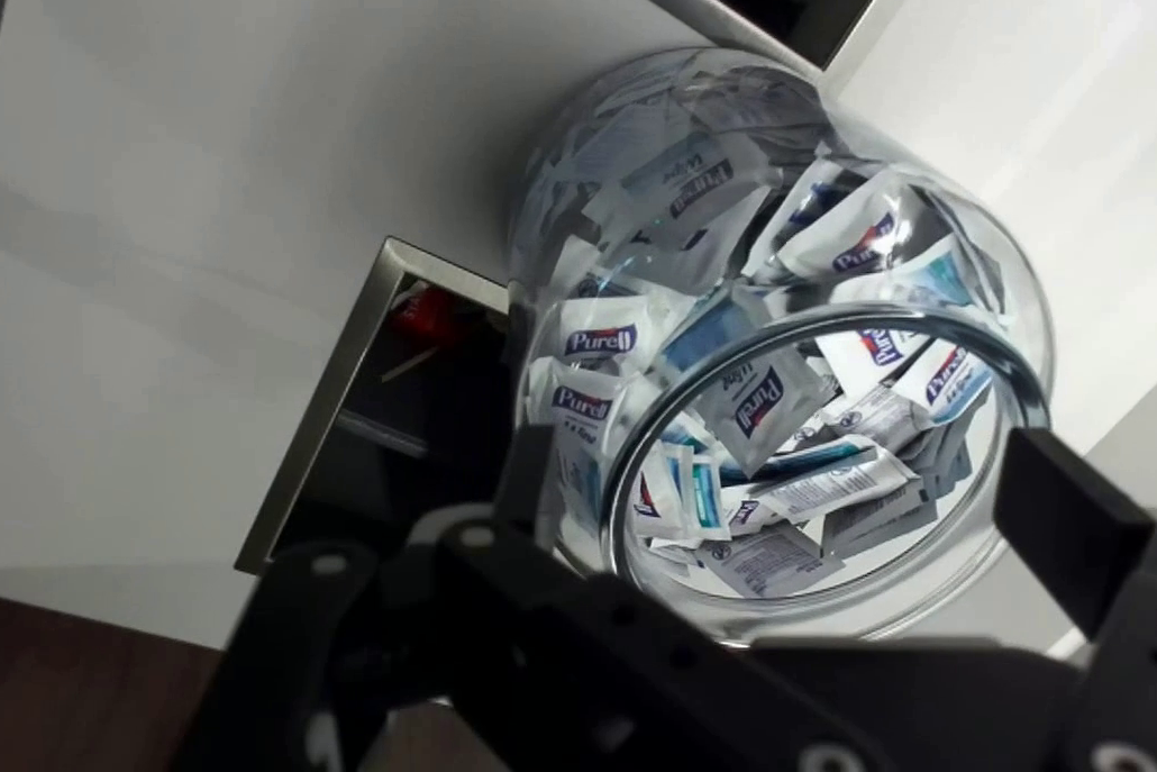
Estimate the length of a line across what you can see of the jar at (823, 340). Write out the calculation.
Physical span ≈ 20.2 cm
Edges: (521, 356), (1051, 329)
Span in pixels = √((1051 − 521)² + (356 − 329)²) = 531 px
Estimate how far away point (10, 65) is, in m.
0.402
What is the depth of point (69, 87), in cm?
41.1
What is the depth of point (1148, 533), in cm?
12.1
